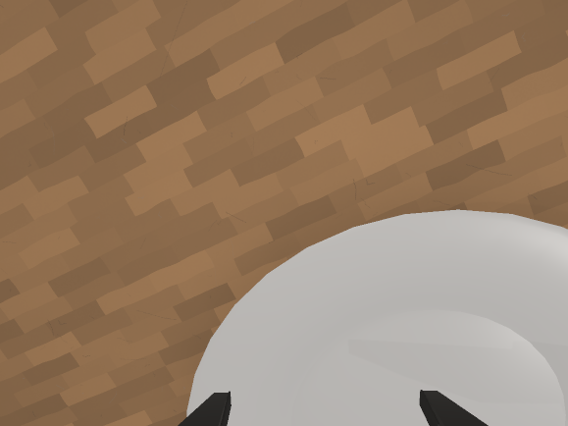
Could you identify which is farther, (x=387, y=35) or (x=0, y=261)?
(x=0, y=261)

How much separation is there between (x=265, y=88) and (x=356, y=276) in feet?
0.268

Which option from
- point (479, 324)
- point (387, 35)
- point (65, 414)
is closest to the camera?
point (387, 35)

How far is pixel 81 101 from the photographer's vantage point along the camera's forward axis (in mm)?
154

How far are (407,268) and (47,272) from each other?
0.158 m

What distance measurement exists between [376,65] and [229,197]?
3.04 inches

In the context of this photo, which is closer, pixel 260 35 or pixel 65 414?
pixel 260 35

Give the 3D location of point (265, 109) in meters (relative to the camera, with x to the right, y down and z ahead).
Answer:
(-0.007, -0.040, 0.151)

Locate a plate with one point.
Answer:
[410,331]

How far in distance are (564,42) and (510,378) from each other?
138 mm

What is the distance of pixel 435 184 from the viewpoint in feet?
0.502

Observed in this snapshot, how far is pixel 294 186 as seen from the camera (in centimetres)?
15.7

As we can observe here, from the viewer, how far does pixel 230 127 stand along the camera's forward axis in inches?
6.03

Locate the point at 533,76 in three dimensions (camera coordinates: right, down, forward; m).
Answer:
(0.092, -0.050, 0.141)

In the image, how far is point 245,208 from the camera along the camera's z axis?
0.527ft

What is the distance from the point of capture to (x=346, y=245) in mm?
145

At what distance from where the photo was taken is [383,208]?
157 mm

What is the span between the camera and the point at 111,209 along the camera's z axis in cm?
16.5
